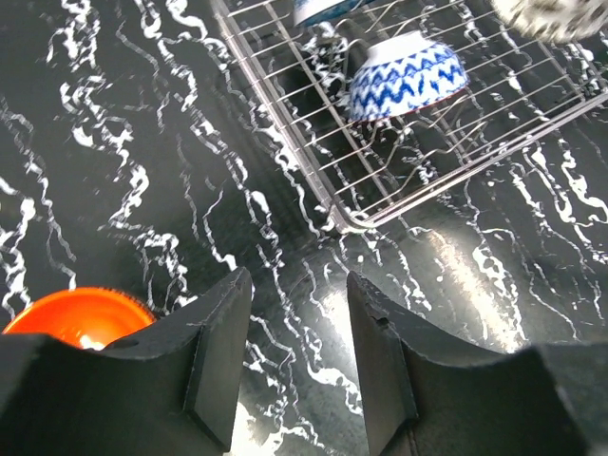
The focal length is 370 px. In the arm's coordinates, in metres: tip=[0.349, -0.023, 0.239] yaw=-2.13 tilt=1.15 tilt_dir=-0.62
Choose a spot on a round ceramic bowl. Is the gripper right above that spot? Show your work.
Round ceramic bowl: at (410, 71)
Spot straight below the gripper: (272, 313)
Gap right in the image: about 0.105 m
Gap up in the image: about 0.196 m
Image right, in the arm's axes = (cos(yaw), sin(yaw)) = (cos(-2.13), sin(-2.13)) = (-0.531, -0.848)
Image up, in the arm's axes = (-sin(yaw), cos(yaw)) = (0.848, -0.531)
Move = gap right * image right + gap up * image up = 0.105 * (-0.531, -0.848) + 0.196 * (0.848, -0.531) = (0.110, -0.193) m
Goal = tip + move = (0.349, -0.023) + (0.110, -0.193) = (0.459, -0.216) m
Length of the move = sqrt(0.110^2 + (-0.193)^2) = 0.222 m
Lined up (within 0.02 m)? 0.222 >= 0.02, so no
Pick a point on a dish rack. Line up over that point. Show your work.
Dish rack: at (368, 171)
Spot straight below the gripper: (272, 313)
Gap right in the image: about 0.101 m
Gap up in the image: about 0.159 m
Image right, in the arm's axes = (cos(yaw), sin(yaw)) = (cos(-2.13), sin(-2.13)) = (-0.531, -0.848)
Image up, in the arm's axes = (-sin(yaw), cos(yaw)) = (0.848, -0.531)
Move = gap right * image right + gap up * image up = 0.101 * (-0.531, -0.848) + 0.159 * (0.848, -0.531) = (0.081, -0.170) m
Goal = tip + move = (0.349, -0.023) + (0.081, -0.170) = (0.430, -0.193) m
Length of the move = sqrt(0.081^2 + (-0.170)^2) = 0.188 m
Lined up already (within 0.02 m)? 0.188 >= 0.02, so no
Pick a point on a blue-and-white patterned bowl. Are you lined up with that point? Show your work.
Blue-and-white patterned bowl: at (305, 16)
Spot straight below the gripper: (272, 313)
Gap right in the image: about 0.017 m
Gap up in the image: about 0.276 m
Image right, in the arm's axes = (cos(yaw), sin(yaw)) = (cos(-2.13), sin(-2.13)) = (-0.531, -0.848)
Image up, in the arm's axes = (-sin(yaw), cos(yaw)) = (0.848, -0.531)
Move = gap right * image right + gap up * image up = 0.017 * (-0.531, -0.848) + 0.276 * (0.848, -0.531) = (0.225, -0.161) m
Goal = tip + move = (0.349, -0.023) + (0.225, -0.161) = (0.574, -0.184) m
Length of the move = sqrt(0.225^2 + (-0.161)^2) = 0.277 m
Lined up (within 0.02 m)? 0.277 >= 0.02, so no
